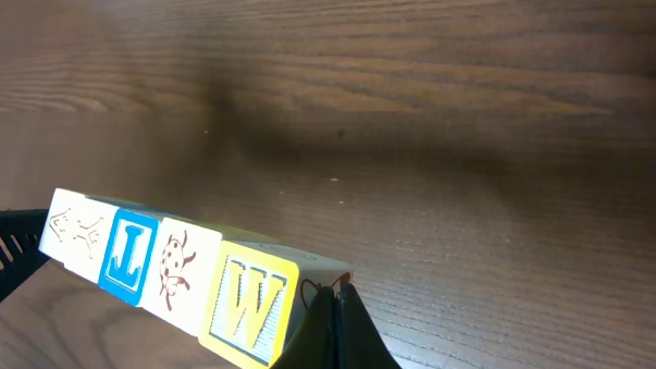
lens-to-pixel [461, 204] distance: 21.6 cm
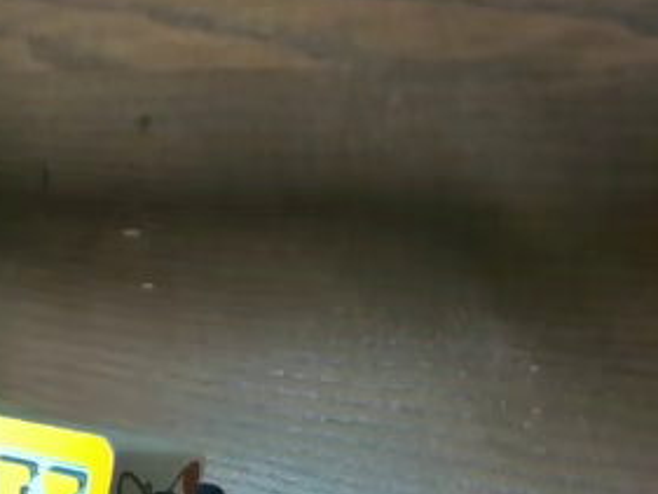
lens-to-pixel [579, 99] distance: 21.0 cm
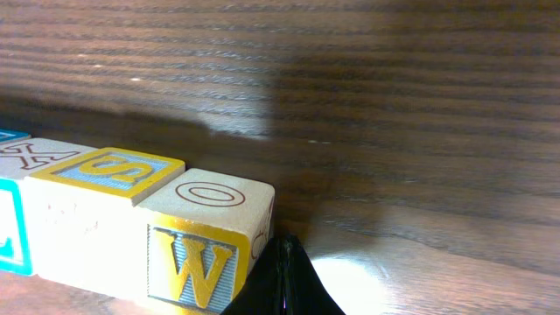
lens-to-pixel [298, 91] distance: 8.2 cm
